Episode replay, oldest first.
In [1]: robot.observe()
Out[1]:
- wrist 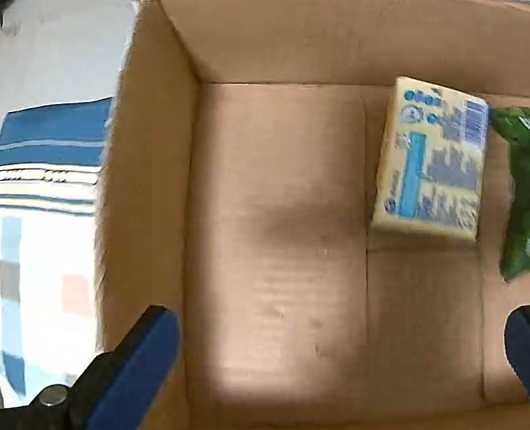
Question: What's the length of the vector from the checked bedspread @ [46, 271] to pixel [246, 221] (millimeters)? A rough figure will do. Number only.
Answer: 162

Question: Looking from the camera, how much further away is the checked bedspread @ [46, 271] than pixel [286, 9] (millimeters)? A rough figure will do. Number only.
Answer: 81

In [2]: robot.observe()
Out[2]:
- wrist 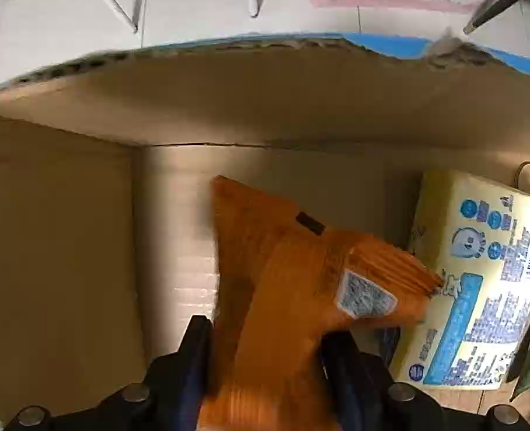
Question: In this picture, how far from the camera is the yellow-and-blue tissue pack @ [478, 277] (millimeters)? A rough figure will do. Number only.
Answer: 122

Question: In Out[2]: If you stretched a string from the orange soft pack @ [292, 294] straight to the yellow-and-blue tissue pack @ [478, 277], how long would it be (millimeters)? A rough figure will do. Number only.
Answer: 84

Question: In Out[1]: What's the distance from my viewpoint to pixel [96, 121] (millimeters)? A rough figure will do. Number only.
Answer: 298

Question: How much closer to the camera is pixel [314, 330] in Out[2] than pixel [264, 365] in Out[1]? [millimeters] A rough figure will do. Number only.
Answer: 165

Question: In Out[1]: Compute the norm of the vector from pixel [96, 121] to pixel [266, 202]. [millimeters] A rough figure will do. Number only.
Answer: 153

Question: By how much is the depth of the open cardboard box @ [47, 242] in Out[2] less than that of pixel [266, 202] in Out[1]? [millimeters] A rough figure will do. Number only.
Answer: 172

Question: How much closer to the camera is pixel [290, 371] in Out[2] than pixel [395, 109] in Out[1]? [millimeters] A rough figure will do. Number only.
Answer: 143

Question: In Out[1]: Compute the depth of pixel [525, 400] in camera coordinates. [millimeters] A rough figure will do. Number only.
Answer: 230

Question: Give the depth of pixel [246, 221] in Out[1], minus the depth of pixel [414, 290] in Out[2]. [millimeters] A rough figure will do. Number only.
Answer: 180

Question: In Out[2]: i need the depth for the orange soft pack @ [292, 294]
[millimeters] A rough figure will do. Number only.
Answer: 90

